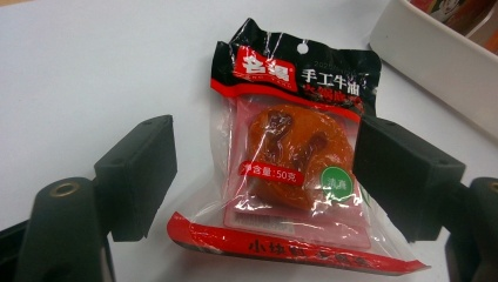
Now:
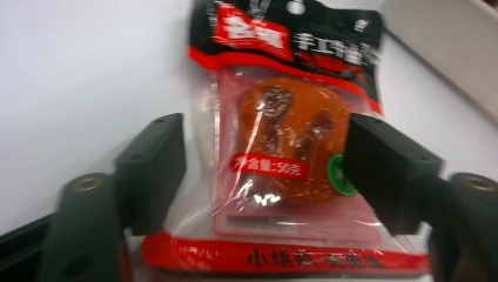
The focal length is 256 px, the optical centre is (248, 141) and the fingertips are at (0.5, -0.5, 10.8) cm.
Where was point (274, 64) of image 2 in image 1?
[281, 93]
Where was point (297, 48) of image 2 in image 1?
[304, 82]
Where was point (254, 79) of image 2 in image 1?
[262, 105]
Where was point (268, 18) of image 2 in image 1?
[277, 56]
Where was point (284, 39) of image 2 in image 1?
[291, 73]
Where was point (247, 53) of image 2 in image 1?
[258, 84]
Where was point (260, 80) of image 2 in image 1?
[267, 106]
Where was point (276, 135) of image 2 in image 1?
[277, 149]
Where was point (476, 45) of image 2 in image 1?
[458, 70]
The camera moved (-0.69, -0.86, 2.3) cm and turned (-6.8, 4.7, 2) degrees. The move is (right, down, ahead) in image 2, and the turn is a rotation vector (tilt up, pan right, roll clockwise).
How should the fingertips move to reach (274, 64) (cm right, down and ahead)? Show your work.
Same point in image 1: (281, 93)
Lens distortion: small
Without the rotation = (281, 93) rotated by (6.8, -4.7, -2) degrees = (258, 60)
Shift in x = 258 - 274 = -16 px
Pixels from centre = 258 - 248 = 10 px
Depth = (focal length · move right - pixels from centre · move ahead) / shift = (256 · (-0.69) - 10 · 2.3) / (-16) = (-176.64 - 23) / (-16) = -199.64 / (-16) = 12.5 cm
Right of the camera = (x - centre x) · depth / focal length = (274 - 248) · 12.5 / 256 = 1.3 cm
Down from the camera = (y - centre y) · depth / focal length = (64 - 141) · 12.5 / 256 = -3.8 cm
Offset = (right, down, depth) - fingertips = (1.3, -3.8, 12.5) - (0.5, -0.5, 10.8) = (0.8, -3.3, 1.7) cm
Would closing now pinch that exact spot? no
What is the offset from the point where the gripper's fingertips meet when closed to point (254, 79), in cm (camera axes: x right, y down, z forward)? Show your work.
Same point in image 1: (262, 105)
Lens distortion: small
Without the rotation = (262, 105) rotated by (6.8, -4.7, -2) degrees = (239, 73)
Shift in x = 239 - 254 = -15 px
Pixels from centre = 239 - 248 = -9 px
Depth = (focal length · move right - pixels from centre · move ahead) / shift = (256 · (-0.69) - (-9) · 2.3) / (-15) = (-176.64 - (-20.7)) / (-15) = -155.94 / (-15) = 10.4 cm
Right of the camera = (x - centre x) · depth / focal length = (254 - 248) · 10.4 / 256 = 0.2 cm
Down from the camera = (y - centre y) · depth / focal length = (79 - 141) · 10.4 / 256 = -2.5 cm
Offset = (right, down, depth) - fingertips = (0.2, -2.5, 10.4) - (0.5, -0.5, 10.8) = (-0.3, -2.0, -0.4) cm
Would closing now pinch that exact spot? no
